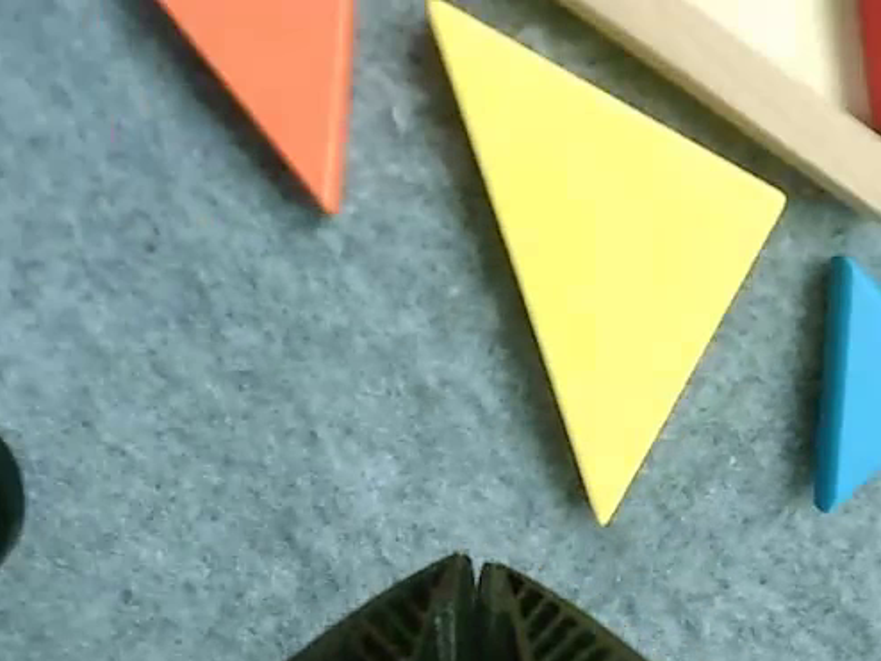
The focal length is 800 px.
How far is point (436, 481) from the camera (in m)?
0.16
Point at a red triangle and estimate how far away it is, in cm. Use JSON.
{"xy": [279, 52], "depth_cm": 12.6}
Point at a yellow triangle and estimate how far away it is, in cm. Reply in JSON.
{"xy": [635, 232], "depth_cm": 13.7}
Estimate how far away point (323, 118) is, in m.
0.13
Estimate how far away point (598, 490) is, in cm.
14.9
